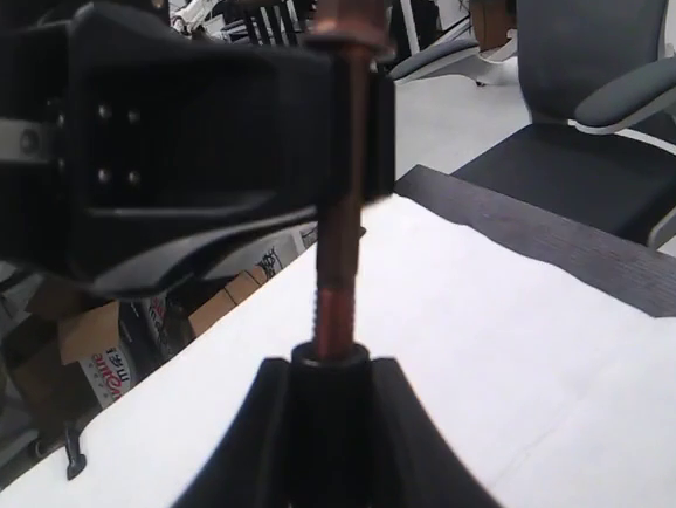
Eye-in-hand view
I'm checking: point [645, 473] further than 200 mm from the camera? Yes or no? yes
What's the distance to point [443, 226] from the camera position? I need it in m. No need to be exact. Estimated at 0.61 m.
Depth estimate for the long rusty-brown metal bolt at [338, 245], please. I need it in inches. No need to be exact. Somewhere near 4 in.
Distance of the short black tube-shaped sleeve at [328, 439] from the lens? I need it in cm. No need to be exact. It's 10 cm away.
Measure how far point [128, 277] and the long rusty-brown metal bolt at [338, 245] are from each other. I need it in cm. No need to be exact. It's about 5 cm.
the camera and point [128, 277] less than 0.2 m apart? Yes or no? yes
